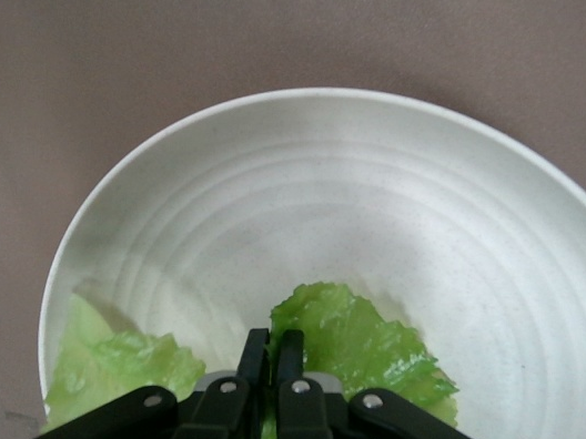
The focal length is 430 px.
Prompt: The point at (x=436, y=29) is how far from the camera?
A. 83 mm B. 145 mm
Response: B. 145 mm

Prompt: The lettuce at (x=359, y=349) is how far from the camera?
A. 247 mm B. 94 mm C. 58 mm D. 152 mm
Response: D. 152 mm

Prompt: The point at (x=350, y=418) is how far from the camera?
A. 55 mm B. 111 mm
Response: B. 111 mm

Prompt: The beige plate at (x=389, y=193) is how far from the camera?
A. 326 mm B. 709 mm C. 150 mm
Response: C. 150 mm

